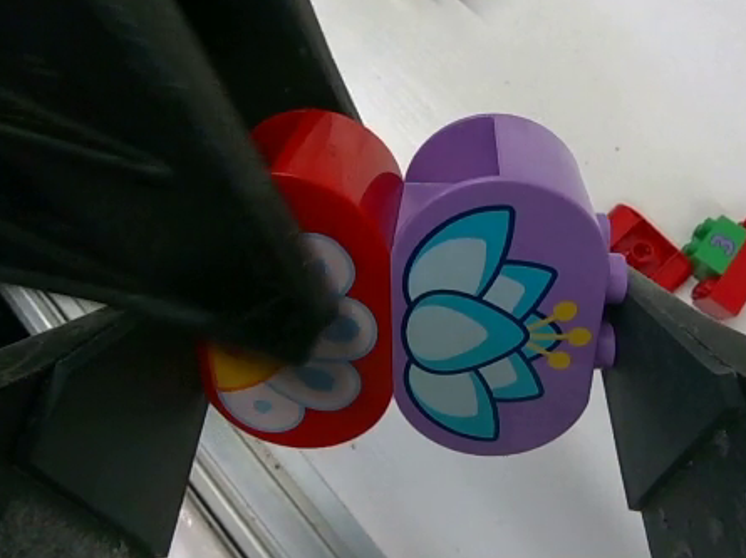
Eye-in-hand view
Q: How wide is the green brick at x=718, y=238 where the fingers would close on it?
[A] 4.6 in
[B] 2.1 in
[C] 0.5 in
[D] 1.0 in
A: [D] 1.0 in
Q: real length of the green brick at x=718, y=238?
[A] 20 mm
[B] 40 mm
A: [B] 40 mm
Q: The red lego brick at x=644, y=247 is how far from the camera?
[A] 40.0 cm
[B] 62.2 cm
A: [A] 40.0 cm
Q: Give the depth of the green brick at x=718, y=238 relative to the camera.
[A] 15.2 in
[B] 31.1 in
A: [A] 15.2 in
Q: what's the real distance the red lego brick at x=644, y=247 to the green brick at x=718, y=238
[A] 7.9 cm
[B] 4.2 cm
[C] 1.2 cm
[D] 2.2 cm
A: [B] 4.2 cm
